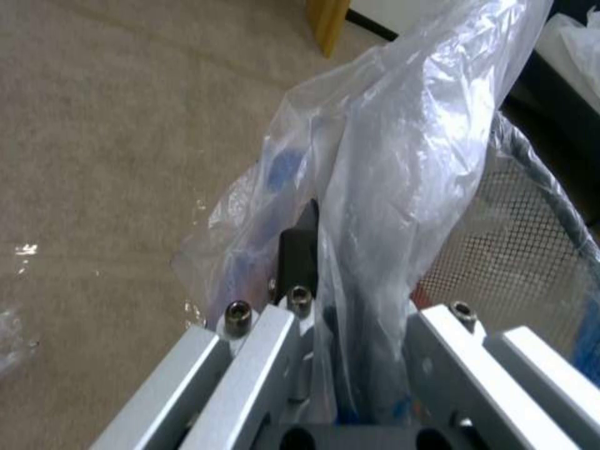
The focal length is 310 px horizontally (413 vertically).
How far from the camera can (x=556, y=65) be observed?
1.878 m

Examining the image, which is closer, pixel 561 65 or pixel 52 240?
pixel 52 240

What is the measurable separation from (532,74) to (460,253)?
7.941 ft

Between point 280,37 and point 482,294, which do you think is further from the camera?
point 280,37

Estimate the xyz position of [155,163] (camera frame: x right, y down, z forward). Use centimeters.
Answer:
(-31.6, -9.7, 66.7)

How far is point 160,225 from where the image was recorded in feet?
1.958

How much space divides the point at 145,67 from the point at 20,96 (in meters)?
0.281

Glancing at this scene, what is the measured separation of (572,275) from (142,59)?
946 mm

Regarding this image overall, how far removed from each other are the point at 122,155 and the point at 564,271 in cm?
71.7

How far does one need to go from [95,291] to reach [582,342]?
58.5 cm

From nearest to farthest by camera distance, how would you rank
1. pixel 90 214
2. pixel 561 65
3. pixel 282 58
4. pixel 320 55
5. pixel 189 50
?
pixel 90 214 → pixel 189 50 → pixel 282 58 → pixel 320 55 → pixel 561 65

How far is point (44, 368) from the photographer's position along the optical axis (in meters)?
0.415

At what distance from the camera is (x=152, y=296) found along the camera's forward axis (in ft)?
1.716

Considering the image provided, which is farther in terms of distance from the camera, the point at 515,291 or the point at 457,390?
the point at 515,291

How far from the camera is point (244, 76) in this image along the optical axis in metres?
0.991

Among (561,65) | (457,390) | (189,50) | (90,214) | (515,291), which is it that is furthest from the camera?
(561,65)

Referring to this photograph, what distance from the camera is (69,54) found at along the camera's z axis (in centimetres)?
72.7

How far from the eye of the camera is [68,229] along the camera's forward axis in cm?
52.2

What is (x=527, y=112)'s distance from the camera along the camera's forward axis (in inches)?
84.46

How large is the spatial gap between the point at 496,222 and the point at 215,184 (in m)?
0.614

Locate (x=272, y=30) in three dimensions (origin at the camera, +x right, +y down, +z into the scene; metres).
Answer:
(-0.111, -0.585, 1.244)

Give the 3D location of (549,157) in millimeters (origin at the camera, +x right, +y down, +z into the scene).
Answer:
(1590, -309, 1923)

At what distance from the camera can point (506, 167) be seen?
0.578ft
